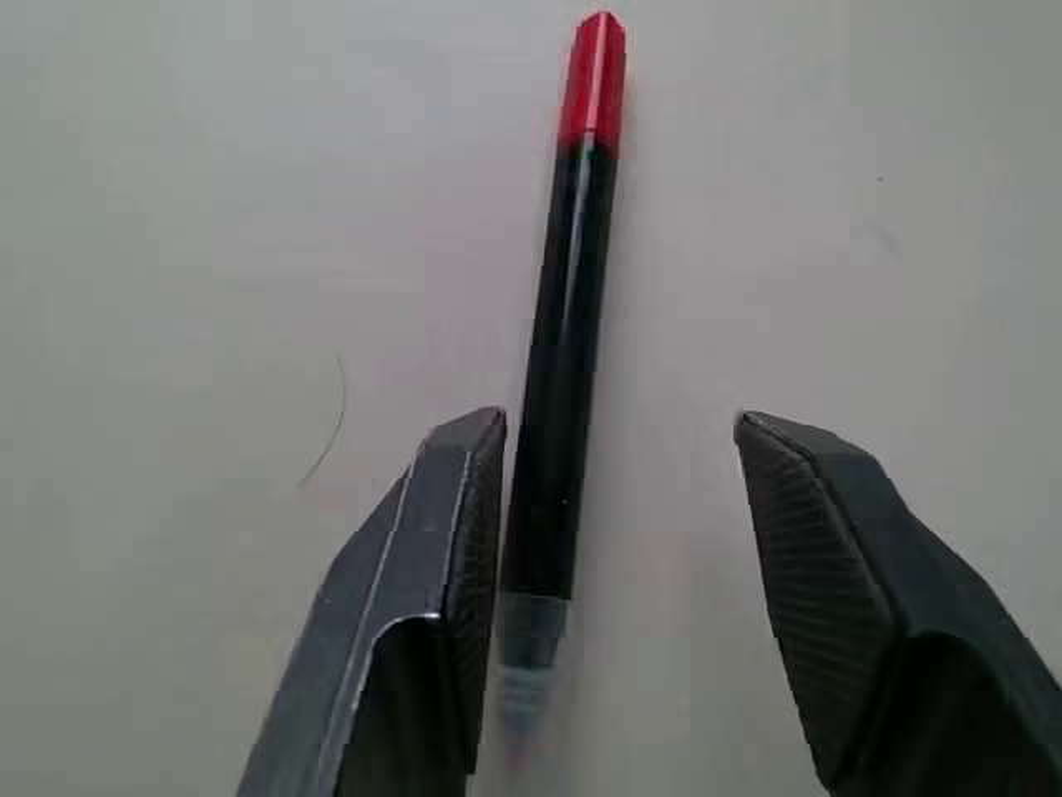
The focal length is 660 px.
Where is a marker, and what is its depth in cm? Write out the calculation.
Location: (556, 382)
Edges: (528, 359), (594, 366)
Span in pixels = sqrt((594 - 528)^2 + (366 - 359)^2) = 66 px
Real span: about 1.1 cm
Depth = focal length * real span / span in pixels = 660 * 1.1 / 66 = 11.0 cm
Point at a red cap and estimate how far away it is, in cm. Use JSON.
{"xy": [593, 80], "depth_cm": 12.4}
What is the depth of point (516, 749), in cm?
9.9
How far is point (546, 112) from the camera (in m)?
0.13
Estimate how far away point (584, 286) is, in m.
0.12
